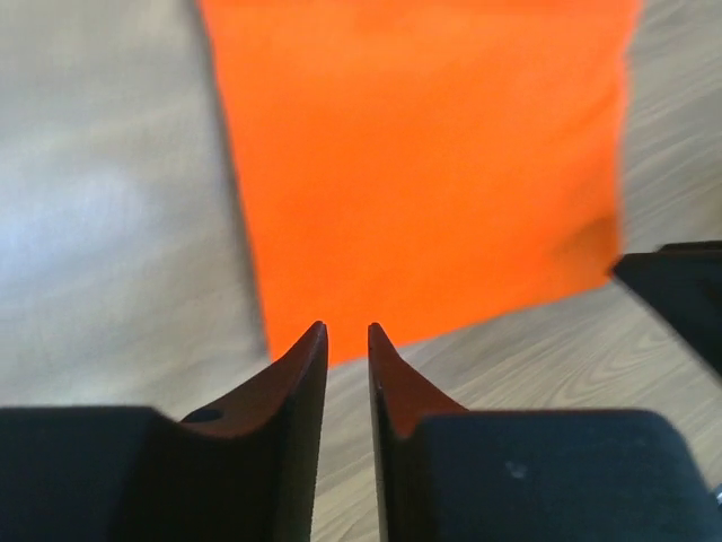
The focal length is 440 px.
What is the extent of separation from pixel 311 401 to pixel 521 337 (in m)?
0.214

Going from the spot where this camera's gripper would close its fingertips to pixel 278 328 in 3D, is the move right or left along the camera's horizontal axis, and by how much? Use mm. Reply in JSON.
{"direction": "left", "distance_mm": 36}

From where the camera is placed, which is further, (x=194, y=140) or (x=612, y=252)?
(x=612, y=252)

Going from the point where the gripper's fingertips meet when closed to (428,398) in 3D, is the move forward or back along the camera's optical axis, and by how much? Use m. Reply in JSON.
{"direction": "back", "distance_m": 0.066}

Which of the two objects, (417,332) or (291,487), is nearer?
(291,487)

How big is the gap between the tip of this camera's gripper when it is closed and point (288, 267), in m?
0.074

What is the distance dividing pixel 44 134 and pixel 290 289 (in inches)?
4.61

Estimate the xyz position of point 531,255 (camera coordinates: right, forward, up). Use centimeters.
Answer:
(10.2, 26.7, 1.3)

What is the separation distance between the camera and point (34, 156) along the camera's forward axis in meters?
0.171

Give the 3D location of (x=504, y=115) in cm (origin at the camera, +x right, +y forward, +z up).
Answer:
(7.9, 24.7, 9.0)

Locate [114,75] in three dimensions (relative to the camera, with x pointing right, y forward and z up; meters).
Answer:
(-0.100, 0.176, 0.081)

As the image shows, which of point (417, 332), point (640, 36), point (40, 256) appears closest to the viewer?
point (40, 256)

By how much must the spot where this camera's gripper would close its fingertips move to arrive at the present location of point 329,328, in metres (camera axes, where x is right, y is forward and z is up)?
(-0.011, 0.077, -0.008)

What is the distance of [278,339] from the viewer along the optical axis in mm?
219

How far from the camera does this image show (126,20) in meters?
0.174

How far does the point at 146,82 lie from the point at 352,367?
16.5 centimetres

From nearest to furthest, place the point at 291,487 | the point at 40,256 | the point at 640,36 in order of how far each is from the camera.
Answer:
1. the point at 291,487
2. the point at 40,256
3. the point at 640,36

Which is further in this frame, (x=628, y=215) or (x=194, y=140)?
(x=628, y=215)

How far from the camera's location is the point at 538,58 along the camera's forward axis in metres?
0.249

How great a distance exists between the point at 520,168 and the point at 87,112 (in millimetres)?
218

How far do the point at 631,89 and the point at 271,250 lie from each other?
0.823ft

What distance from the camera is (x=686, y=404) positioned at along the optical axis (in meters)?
0.364

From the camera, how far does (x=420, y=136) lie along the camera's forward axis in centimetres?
22.9

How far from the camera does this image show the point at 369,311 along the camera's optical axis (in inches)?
9.11

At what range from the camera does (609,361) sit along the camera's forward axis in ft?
1.045

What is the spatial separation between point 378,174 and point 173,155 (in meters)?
0.095

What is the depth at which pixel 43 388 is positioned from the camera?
186 mm
